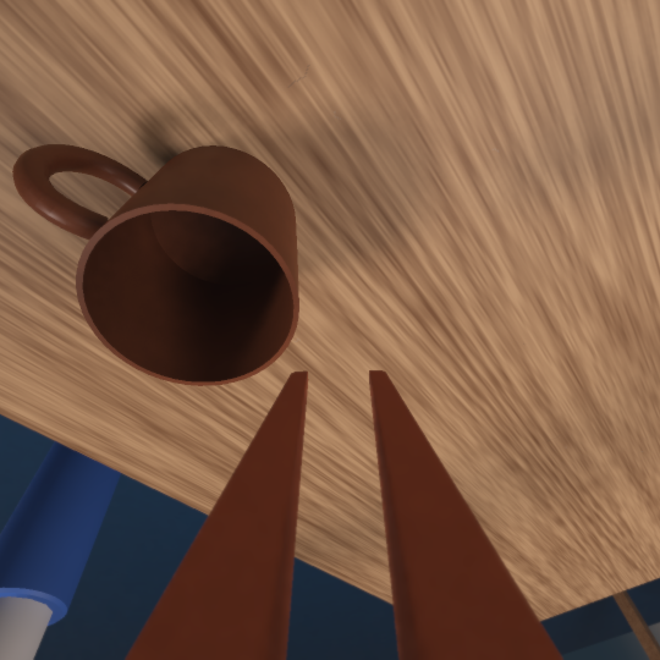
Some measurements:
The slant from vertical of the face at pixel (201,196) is 0°.
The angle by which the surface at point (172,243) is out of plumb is 90°.
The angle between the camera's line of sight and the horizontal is 54°.
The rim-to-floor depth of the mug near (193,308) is 8.1 cm.
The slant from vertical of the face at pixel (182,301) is 0°.
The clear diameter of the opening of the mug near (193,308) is 7.2 cm.
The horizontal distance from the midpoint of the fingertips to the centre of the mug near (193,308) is 5.0 cm.
